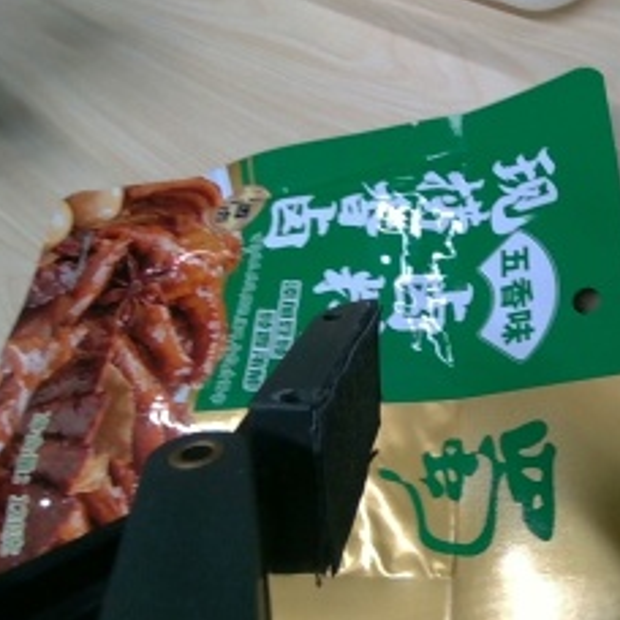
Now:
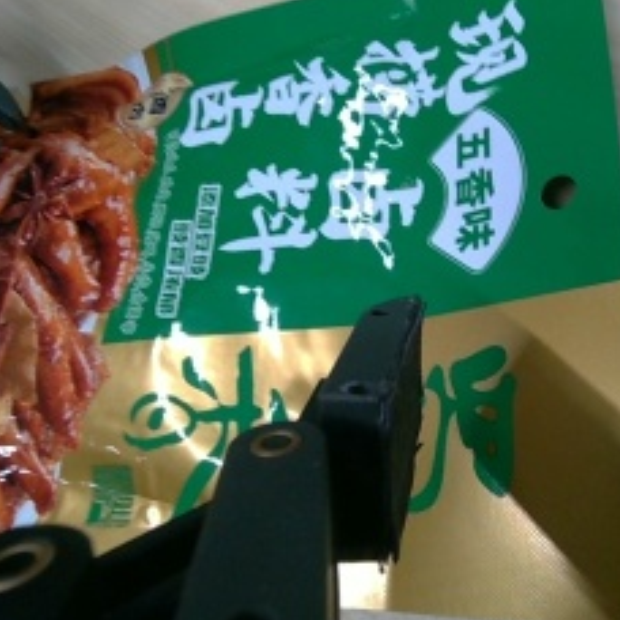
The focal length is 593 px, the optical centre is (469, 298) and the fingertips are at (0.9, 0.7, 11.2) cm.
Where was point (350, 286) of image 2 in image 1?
[412, 370]
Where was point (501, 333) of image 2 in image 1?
[543, 410]
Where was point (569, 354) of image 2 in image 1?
[600, 430]
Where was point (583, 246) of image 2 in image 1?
[606, 343]
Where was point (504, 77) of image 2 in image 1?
[539, 207]
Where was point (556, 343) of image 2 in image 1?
[588, 421]
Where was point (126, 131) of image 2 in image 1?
[214, 232]
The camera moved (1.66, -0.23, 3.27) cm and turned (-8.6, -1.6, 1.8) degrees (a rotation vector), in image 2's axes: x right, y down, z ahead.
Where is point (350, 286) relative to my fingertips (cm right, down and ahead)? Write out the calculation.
In image 1: (412, 370)
Lens distortion: small
With the camera's turn undone = (412, 370) rotated by (8.6, 1.6, -1.8) degrees = (430, 282)
Shift in x = 430 - 350 = 80 px
Pixels from centre = 430 - 469 = -39 px
Depth = (focal length * move right - pixels from centre * move ahead) / shift = (593 * 1.66 - (-39) * 3.27) / 80 = (984.38 - (-127.53)) / 80 = 1111.91 / 80 = 13.9 cm
Right of the camera = (x - centre x) * depth / focal length = (350 - 469) * 13.9 / 593 = -2.8 cm
Down from the camera = (y - centre y) * depth / focal length = (286 - 298) * 13.9 / 593 = -0.3 cm
From the fingertips = (right, down, depth) - fingertips = (-2.8, -0.3, 13.9) - (0.9, 0.7, 11.2) = (-3.7, -1.0, 2.7) cm
Between the fingers? no
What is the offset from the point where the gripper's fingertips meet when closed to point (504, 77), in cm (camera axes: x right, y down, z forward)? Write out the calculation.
In image 1: (539, 207)
Lens distortion: small
With the camera's turn undone = (539, 207) rotated by (8.6, 1.6, -1.8) degrees = (554, 110)
Shift in x = 554 - 504 = 50 px
Pixels from centre = 554 - 469 = 85 px
Depth = (focal length * move right - pixels from centre * move ahead) / shift = (593 * 1.66 - 85 * 3.27) / 50 = (984.38 - 277.95) / 50 = 706.43 / 50 = 14.1 cm
Right of the camera = (x - centre x) * depth / focal length = (504 - 469) * 14.1 / 593 = 0.8 cm
Down from the camera = (y - centre y) * depth / focal length = (77 - 298) * 14.1 / 593 = -5.3 cm
From the fingertips = (right, down, depth) - fingertips = (0.8, -5.3, 14.1) - (0.9, 0.7, 11.2) = (-0.1, -6.0, 2.9) cm
Between the fingers? no
